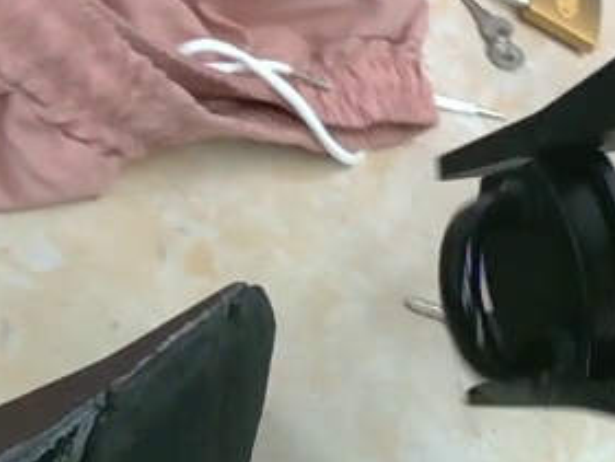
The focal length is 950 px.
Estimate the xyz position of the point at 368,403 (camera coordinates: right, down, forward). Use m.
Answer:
(0.024, 0.066, 0.372)

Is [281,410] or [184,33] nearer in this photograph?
[281,410]

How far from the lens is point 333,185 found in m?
0.42

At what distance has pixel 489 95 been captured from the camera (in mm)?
497

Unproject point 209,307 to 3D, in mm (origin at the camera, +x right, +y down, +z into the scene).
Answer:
(-13, 10, 137)

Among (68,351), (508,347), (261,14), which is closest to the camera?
(508,347)

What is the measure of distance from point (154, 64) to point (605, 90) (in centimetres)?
19.0

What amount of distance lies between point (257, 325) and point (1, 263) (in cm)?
21.6

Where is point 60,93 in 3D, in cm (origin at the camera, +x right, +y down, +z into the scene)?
(-7.9, -4.6, 34.2)

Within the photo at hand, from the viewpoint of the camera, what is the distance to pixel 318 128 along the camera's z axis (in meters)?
0.39

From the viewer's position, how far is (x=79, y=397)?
4.15 inches

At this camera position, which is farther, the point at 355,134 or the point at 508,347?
the point at 355,134

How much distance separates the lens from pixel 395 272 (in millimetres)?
410

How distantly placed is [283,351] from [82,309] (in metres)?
0.07

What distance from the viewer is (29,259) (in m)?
0.35

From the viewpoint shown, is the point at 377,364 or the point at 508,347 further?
the point at 377,364

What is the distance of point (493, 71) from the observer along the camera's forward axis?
51.0cm

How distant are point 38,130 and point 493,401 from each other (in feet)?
0.60

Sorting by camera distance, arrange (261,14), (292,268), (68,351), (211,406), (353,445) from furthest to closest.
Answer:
(261,14), (292,268), (353,445), (68,351), (211,406)

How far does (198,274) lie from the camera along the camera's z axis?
14.67 inches

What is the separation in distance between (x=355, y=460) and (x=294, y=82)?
0.507ft

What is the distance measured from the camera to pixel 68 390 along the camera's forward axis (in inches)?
4.31

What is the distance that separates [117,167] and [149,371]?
0.853ft
